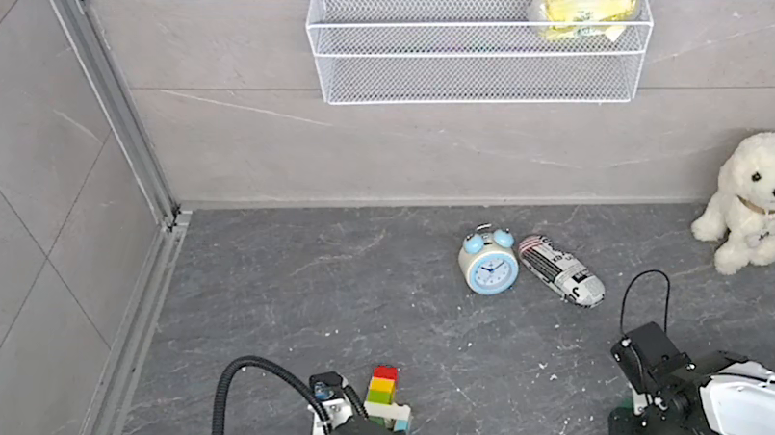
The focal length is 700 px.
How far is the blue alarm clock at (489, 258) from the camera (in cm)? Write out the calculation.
Edge pixels: (489, 221), (489, 295)
Actual size ≈ 11.7 cm
Apparent size = 295 − 221 = 74 px
Depth = focal length × actual size ÷ apparent size = 700 × 11.7 ÷ 74 = 110.7 cm
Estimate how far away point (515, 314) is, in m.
1.089
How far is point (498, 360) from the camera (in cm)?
103.2
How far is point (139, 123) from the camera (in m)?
1.132
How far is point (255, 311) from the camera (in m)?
1.093
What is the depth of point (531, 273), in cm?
112.3
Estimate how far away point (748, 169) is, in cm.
102.5
